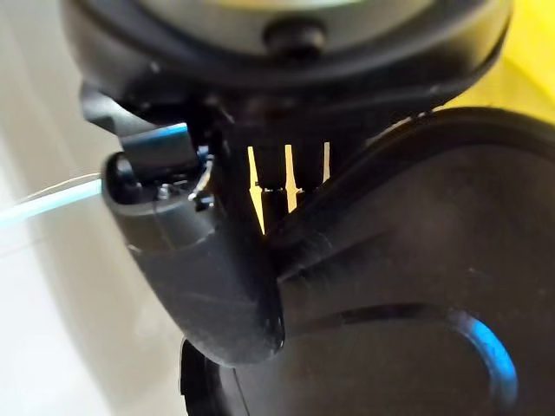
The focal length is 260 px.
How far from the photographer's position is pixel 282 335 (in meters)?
0.09

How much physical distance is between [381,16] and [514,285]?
103 millimetres

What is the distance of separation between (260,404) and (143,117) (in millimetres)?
133

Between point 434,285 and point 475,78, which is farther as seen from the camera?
point 434,285

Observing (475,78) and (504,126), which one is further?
(504,126)

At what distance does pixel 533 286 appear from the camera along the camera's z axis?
0.09 m

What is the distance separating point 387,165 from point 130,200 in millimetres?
77

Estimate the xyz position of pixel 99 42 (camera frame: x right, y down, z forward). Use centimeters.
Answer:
(-3.0, -3.0, 4.4)

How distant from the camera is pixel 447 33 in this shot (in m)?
0.05

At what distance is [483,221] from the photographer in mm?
91

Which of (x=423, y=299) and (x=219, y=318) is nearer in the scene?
(x=219, y=318)

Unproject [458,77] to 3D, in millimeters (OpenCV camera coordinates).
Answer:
(37, -28, 53)

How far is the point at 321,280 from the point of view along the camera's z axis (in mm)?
98

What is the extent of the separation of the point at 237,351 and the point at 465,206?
0.09m

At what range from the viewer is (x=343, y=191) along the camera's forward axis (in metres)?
0.09

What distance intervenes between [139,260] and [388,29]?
0.222ft

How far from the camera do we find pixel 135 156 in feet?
0.18

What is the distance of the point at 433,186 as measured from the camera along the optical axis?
0.295 feet

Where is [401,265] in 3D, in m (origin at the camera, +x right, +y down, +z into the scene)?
(0.046, 0.018, 0.097)

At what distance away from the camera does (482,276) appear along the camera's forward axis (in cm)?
9.5

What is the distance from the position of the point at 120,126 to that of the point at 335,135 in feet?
0.16
